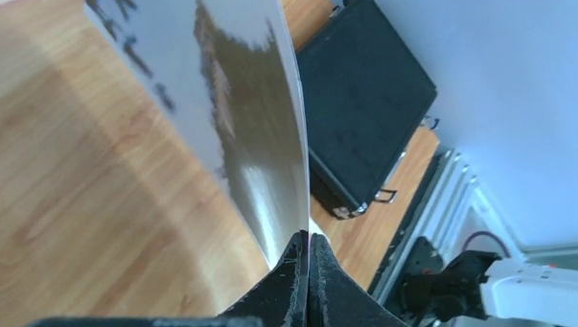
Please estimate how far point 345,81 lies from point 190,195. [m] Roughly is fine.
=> 0.26m
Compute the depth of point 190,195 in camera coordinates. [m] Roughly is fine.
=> 0.47m
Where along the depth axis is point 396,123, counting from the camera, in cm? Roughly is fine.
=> 61cm
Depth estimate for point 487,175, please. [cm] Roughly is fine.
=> 78cm
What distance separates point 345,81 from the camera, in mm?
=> 567mm
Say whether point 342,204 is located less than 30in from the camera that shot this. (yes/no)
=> Yes
